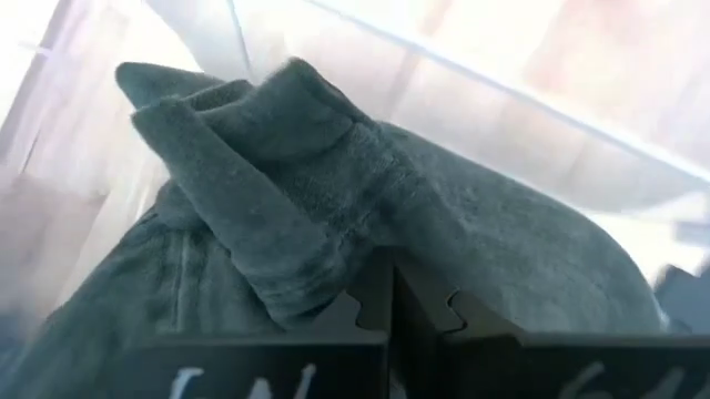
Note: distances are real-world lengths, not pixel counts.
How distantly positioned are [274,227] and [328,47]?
93mm

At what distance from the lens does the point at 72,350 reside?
10.2cm

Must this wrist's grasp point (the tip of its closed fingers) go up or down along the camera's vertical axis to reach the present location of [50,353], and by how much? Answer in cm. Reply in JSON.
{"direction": "down", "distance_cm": 2.4}

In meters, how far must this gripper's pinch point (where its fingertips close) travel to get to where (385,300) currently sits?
0.04

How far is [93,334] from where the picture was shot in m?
0.10

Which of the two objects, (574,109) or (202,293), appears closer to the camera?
(202,293)

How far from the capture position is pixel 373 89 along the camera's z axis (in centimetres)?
15.8

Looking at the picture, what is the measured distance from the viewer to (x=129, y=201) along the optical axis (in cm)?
15.1

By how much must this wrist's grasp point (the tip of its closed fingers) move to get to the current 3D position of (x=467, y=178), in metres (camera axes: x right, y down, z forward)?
(0.028, -0.028, 0.015)

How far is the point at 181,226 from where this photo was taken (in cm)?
11.0

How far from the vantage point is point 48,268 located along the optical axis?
0.495 feet

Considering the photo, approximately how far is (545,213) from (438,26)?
92 mm

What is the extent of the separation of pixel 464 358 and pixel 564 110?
0.539ft

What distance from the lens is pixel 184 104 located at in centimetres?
9.3

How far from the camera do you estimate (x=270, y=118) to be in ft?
0.33

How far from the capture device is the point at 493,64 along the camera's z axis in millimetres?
164

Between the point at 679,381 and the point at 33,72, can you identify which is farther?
the point at 33,72

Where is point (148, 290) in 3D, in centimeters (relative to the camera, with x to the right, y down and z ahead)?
(-6.3, 2.6, 10.6)

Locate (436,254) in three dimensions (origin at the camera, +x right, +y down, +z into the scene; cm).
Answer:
(2.4, 1.6, 10.9)

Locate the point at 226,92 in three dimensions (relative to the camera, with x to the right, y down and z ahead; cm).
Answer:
(-4.0, -3.4, 10.8)

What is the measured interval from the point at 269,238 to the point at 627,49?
192mm

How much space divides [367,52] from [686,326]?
0.23 m

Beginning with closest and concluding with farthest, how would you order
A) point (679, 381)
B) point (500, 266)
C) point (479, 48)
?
point (679, 381) → point (500, 266) → point (479, 48)

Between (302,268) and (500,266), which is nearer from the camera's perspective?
(302,268)

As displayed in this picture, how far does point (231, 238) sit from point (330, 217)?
0.092 ft

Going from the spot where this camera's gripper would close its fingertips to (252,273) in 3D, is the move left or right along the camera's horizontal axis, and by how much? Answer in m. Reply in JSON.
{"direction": "left", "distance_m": 0.038}

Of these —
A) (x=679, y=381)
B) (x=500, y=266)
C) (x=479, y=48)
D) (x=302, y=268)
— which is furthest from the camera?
(x=479, y=48)
